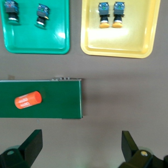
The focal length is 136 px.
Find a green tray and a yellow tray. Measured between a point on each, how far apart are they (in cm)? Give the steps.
Green tray: pixel (32, 40), depth ≈ 53.4 cm
Yellow tray: pixel (119, 43), depth ≈ 52.4 cm
Gap across the image ≈ 34.5 cm
Depth gap = 53.4 − 52.4 = 1.0 cm
Distance = √(gap across the image² + depth gap²) = √(34.5² + 1.0²) = 34.5 cm
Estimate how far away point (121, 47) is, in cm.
52.7
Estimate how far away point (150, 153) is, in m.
0.105
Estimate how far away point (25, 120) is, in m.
0.620
